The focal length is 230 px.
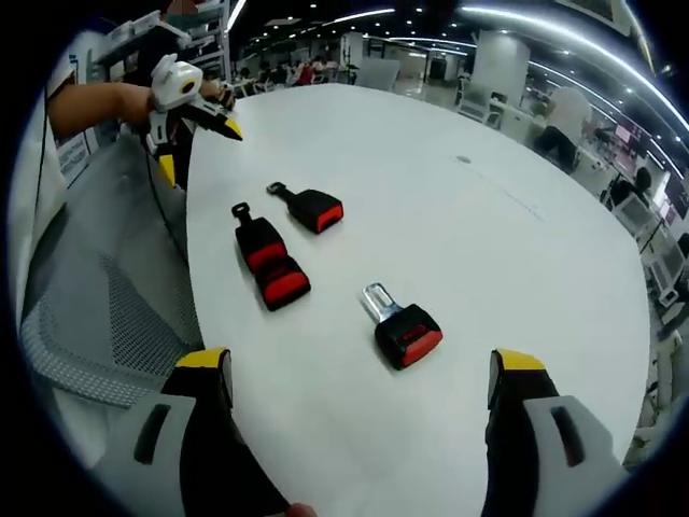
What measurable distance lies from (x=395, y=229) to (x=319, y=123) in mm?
540

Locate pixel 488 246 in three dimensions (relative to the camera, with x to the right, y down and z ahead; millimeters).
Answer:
(225, -21, 324)

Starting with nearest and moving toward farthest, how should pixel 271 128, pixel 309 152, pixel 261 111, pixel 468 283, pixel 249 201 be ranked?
1. pixel 468 283
2. pixel 249 201
3. pixel 309 152
4. pixel 271 128
5. pixel 261 111

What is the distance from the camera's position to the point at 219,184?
0.416 metres

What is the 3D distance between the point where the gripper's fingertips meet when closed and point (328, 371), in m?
0.086

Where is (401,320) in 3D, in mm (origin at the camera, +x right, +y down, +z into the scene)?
(49, 59, 211)

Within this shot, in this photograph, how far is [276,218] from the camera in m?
0.342

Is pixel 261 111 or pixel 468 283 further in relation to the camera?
pixel 261 111

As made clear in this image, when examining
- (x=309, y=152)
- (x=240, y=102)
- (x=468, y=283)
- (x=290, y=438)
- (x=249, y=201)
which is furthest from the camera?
(x=240, y=102)

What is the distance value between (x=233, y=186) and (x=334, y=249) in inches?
10.97

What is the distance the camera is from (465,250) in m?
0.313

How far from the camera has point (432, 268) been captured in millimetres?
286

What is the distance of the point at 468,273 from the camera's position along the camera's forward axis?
28.4cm

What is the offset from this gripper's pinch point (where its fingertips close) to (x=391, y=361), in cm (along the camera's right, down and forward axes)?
(3.5, 3.6, 7.5)

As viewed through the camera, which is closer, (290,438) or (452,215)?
(290,438)

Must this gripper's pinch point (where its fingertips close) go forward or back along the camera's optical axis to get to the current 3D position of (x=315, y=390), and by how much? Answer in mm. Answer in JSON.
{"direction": "forward", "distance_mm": 56}

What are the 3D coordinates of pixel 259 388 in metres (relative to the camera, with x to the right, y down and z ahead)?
(-0.084, 0.121, 0.177)

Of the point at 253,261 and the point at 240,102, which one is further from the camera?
the point at 240,102

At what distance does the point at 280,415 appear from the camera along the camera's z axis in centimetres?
16.2

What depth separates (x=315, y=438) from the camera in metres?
0.150

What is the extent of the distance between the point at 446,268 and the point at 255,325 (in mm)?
245

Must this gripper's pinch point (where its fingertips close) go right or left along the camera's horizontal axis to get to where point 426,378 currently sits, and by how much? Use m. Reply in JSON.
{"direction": "right", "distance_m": 0.070}

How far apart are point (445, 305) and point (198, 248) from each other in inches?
13.84

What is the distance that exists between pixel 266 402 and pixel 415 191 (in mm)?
413

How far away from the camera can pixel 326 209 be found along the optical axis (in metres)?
0.305

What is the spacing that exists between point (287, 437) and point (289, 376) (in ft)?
0.200

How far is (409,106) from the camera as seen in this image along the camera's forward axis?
890 millimetres
